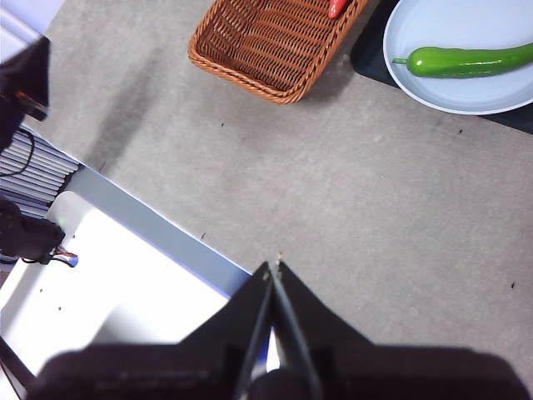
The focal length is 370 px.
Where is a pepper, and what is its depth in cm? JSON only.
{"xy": [426, 62], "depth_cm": 40.4}
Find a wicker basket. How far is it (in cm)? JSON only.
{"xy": [271, 46], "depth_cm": 52.2}
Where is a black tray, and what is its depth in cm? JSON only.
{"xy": [367, 52], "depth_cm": 47.1}
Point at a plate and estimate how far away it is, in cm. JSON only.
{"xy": [463, 24], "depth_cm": 43.1}
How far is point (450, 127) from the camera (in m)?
0.41
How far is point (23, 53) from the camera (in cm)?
44.6
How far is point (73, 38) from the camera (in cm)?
70.5
